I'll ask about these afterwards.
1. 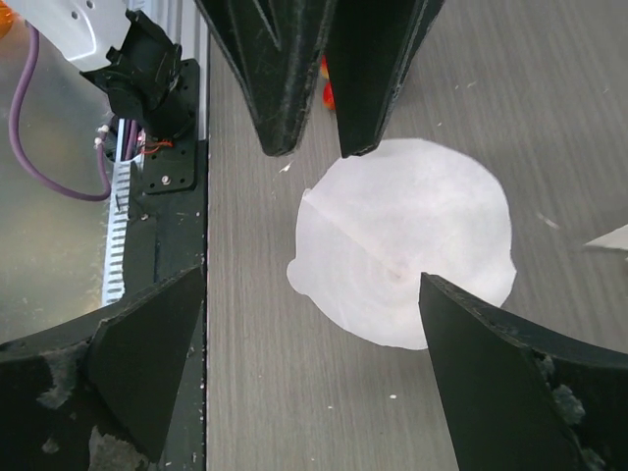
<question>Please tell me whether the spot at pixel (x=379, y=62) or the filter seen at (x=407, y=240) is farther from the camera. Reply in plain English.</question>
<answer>Of the spot at pixel (x=379, y=62) and the filter seen at (x=407, y=240), the more distant from the viewpoint is the filter seen at (x=407, y=240).</answer>
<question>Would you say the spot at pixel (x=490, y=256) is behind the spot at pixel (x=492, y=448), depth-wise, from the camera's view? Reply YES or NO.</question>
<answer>YES</answer>
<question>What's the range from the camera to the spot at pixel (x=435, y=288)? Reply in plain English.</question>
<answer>The camera depth at the spot at pixel (x=435, y=288) is 129 millimetres.</answer>
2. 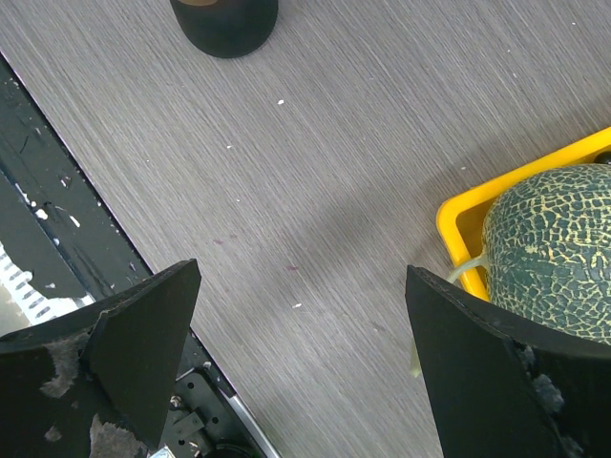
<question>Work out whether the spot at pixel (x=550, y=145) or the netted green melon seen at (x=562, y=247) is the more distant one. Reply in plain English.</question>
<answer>Of the spot at pixel (x=550, y=145) and the netted green melon seen at (x=562, y=247), the one with the larger depth is the spot at pixel (x=550, y=145).</answer>
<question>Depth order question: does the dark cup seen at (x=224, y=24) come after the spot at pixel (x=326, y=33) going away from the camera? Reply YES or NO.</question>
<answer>NO</answer>
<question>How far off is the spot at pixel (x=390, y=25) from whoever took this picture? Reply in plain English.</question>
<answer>The image puts the spot at pixel (x=390, y=25) at a depth of 328 millimetres.</answer>
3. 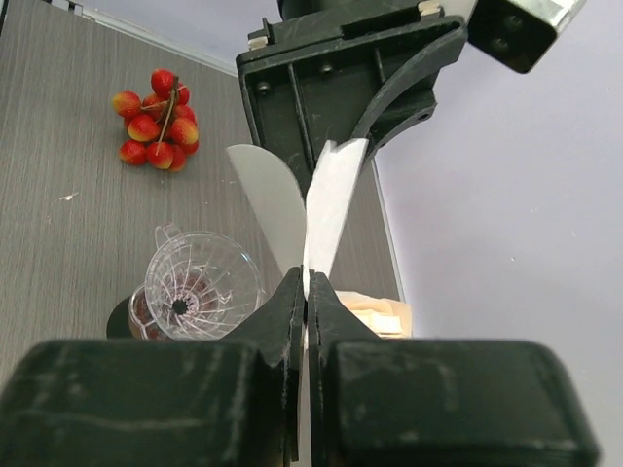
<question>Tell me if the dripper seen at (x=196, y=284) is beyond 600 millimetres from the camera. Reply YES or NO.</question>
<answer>NO</answer>
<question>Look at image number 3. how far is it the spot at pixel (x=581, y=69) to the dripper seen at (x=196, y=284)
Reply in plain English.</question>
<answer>The real-world distance between the spot at pixel (x=581, y=69) and the dripper seen at (x=196, y=284) is approximately 671 millimetres.</answer>
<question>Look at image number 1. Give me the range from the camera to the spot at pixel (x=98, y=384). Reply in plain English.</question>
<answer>Seen from the camera, the spot at pixel (x=98, y=384) lies at a depth of 80 millimetres.</answer>
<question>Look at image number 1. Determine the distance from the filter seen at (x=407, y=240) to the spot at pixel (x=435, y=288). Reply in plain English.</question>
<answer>The Euclidean distance from the filter seen at (x=407, y=240) to the spot at pixel (x=435, y=288) measures 66 millimetres.</answer>
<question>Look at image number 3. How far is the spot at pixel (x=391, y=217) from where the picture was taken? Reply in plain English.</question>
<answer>The range from the camera to the spot at pixel (x=391, y=217) is 881 millimetres.</answer>
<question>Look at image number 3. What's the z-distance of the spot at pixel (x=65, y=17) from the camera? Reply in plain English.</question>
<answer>From the lens, the spot at pixel (x=65, y=17) is about 578 millimetres away.</answer>
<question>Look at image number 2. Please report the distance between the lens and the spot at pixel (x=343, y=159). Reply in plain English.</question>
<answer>Seen from the camera, the spot at pixel (x=343, y=159) lies at a depth of 336 millimetres.</answer>
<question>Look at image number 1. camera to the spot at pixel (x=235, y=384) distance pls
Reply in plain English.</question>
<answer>The distance between the lens and the spot at pixel (x=235, y=384) is 397 millimetres.</answer>
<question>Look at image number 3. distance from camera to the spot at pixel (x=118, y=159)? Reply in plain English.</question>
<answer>Measured from the camera, the spot at pixel (x=118, y=159) is 544 millimetres away.</answer>
